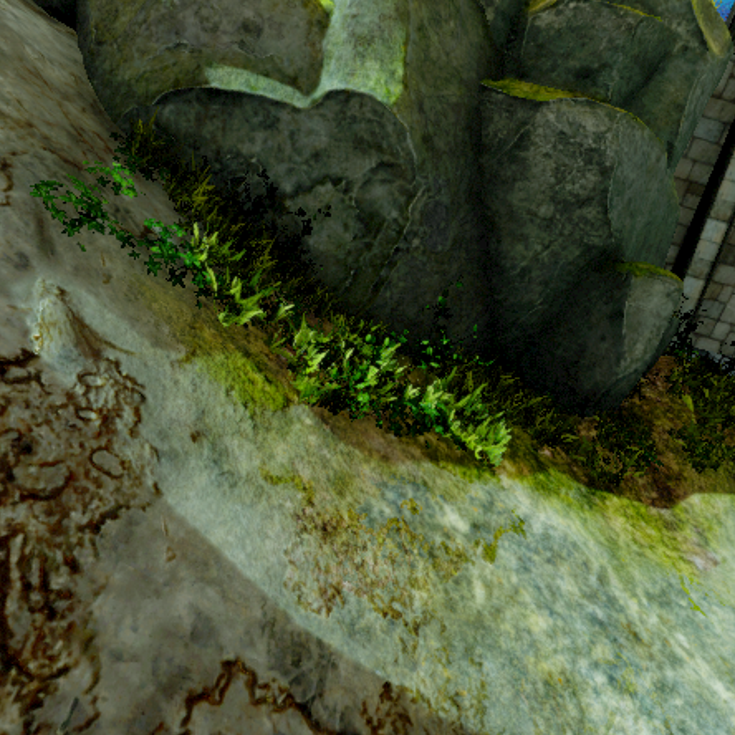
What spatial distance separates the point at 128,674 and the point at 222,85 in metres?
5.59

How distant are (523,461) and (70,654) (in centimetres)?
486

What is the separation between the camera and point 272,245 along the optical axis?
630 centimetres

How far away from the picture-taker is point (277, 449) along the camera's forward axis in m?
4.41

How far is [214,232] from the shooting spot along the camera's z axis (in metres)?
5.57

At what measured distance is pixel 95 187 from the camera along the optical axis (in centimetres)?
473

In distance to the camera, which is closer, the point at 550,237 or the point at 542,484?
the point at 542,484

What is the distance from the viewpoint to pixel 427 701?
3737 mm

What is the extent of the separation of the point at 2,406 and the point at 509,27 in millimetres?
7739

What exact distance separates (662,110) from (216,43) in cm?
631

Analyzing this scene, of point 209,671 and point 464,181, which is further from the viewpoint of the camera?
point 464,181

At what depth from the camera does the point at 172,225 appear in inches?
200

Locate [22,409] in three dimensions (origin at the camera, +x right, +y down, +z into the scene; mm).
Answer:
(-2131, 248, 3407)

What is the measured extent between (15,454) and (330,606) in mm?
2224

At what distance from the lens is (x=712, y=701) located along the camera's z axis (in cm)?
463

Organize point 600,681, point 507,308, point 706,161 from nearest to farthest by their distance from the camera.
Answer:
point 600,681
point 507,308
point 706,161

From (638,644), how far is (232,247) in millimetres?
5438

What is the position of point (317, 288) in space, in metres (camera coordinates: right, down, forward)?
(-0.58, -0.94, 6.22)

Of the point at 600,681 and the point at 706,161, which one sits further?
the point at 706,161

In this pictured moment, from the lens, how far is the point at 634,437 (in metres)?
7.34

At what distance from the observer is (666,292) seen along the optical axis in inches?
281

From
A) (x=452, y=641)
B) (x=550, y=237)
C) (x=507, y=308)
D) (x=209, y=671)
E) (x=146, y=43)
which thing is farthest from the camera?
(x=507, y=308)

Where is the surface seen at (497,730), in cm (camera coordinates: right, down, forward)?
(92, 252, 381)
